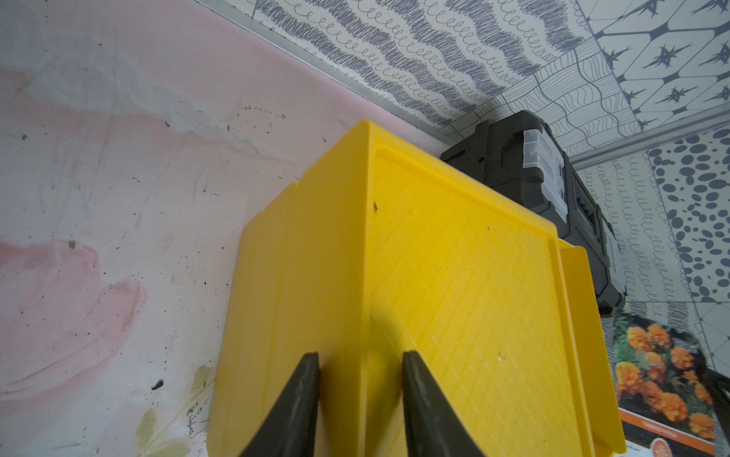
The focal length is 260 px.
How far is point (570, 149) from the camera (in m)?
0.60
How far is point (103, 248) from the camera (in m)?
0.21
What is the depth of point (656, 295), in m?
0.55
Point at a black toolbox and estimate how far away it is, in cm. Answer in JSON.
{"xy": [510, 154], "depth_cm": 38.2}
